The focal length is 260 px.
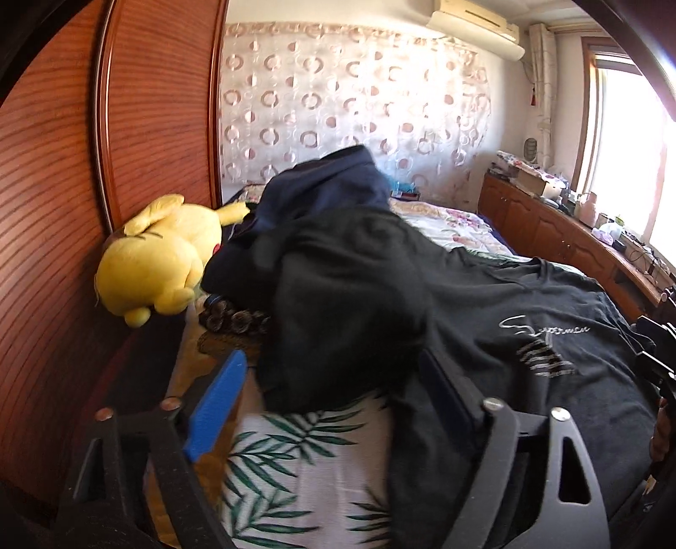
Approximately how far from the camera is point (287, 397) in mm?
156

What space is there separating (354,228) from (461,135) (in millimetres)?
2007

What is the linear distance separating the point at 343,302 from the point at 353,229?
0.092m

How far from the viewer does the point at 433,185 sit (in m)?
1.846

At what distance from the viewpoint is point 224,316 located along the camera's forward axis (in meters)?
0.181

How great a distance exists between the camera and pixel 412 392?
166 millimetres

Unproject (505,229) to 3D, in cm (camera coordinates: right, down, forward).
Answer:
(129.2, -41.8, 159.6)

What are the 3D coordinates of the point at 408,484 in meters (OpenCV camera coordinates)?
(0.047, 0.122, 0.121)

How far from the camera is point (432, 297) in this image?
0.208 meters

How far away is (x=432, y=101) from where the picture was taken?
1475mm

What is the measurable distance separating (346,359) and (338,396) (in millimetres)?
30

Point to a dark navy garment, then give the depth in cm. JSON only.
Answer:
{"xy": [325, 190], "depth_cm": 27.0}

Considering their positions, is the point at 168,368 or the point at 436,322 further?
the point at 168,368

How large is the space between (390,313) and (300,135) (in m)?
1.859

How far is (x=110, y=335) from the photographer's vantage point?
416mm

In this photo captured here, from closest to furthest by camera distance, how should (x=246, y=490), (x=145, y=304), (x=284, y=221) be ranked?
(x=246, y=490), (x=284, y=221), (x=145, y=304)

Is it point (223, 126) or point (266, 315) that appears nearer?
point (266, 315)

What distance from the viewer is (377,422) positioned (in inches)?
6.41

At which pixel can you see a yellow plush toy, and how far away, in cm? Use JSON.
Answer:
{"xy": [156, 258], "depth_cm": 41.1}
